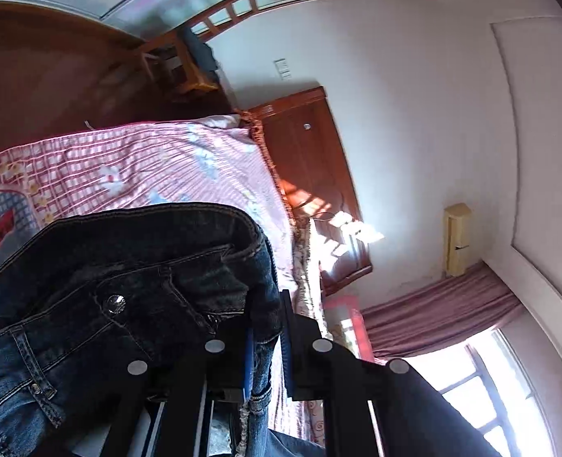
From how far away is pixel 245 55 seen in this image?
150.9 centimetres

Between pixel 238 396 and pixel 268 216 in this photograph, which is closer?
pixel 238 396

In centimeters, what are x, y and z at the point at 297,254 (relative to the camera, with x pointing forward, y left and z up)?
(149.3, -9.9, -15.3)

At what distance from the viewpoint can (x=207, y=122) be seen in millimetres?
754

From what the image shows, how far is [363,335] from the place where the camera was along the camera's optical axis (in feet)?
5.78

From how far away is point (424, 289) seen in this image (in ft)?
8.25

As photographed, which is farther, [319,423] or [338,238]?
[338,238]

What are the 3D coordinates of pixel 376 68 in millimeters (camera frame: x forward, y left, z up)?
(1567, -766, 1253)

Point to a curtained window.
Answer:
[489, 391]

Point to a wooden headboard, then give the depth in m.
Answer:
[314,167], 1.836 m

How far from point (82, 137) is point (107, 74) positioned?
3.651 feet

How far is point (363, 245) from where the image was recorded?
222.3cm

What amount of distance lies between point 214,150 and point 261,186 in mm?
509

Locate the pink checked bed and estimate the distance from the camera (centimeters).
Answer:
(135,163), 29.4 centimeters

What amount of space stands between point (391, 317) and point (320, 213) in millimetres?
1448

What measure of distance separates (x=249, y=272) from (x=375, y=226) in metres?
2.25

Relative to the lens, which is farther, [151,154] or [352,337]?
[352,337]

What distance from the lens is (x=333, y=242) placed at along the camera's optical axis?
212.2 cm

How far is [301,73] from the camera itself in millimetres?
1591

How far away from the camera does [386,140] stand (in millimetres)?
1834

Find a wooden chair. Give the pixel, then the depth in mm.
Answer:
(192, 62), 905 mm
